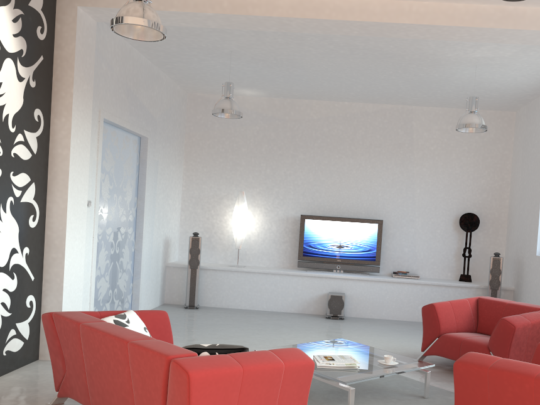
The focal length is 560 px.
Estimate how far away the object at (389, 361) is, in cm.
475.3
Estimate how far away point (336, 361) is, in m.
4.646
